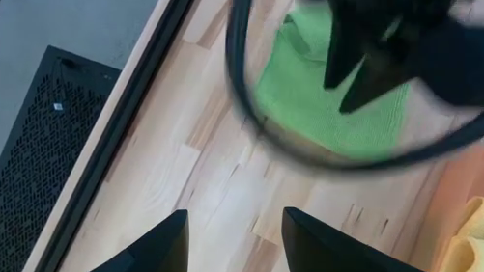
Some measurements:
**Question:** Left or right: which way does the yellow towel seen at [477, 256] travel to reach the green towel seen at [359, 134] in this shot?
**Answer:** left

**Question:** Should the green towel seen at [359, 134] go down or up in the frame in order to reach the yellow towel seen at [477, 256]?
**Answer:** down

